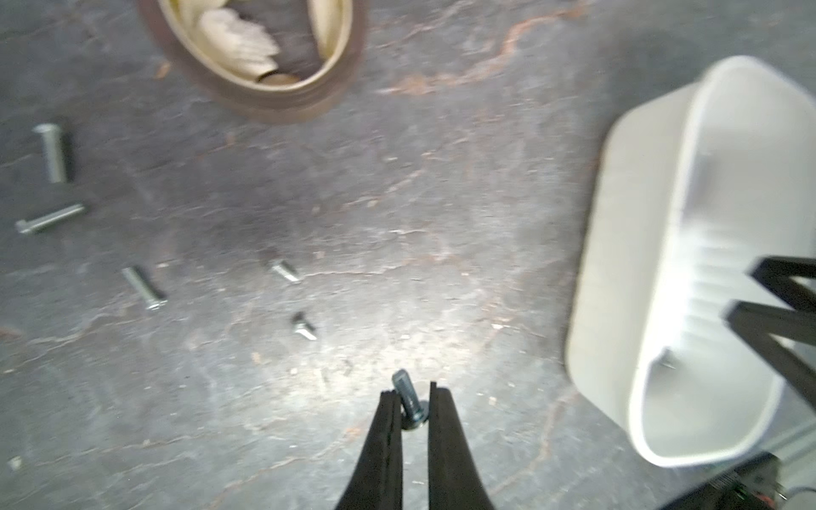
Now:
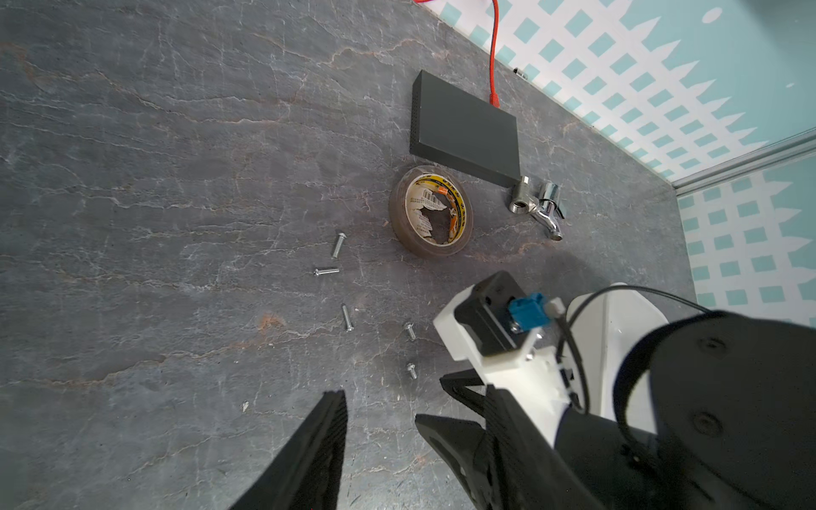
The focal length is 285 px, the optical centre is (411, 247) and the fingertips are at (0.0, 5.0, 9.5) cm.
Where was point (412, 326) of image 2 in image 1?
[283, 262]
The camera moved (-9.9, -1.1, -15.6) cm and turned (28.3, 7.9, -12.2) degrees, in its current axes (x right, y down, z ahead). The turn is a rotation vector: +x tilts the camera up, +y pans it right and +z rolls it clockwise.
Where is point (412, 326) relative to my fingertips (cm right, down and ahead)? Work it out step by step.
Match in image 1: (283, 262)
Lens distortion: small
Without the rotation = (283, 262) rotated by (-28.3, -7.9, 12.2) degrees = (191, 386)
Shift in x = 191 - 412 = -221 px
Pixels from centre = 191 - 411 = -220 px
Depth = (focal length * move right - pixels from centre * move ahead) / shift = (285 * (-9.9) - (-220) * (-15.6)) / (-221) = (-2821.5 - 3432) / (-221) = -6253.5 / (-221) = 28.3 cm
Right of the camera ≈ 0.1 cm
Down from the camera ≈ 7.4 cm
From the fingertips = (right, down, depth) - fingertips = (0.1, 7.4, 28.3) - (0.0, 5.0, 9.5) = (0.1, 2.4, 18.8) cm
Is that point where the fingertips would close? no
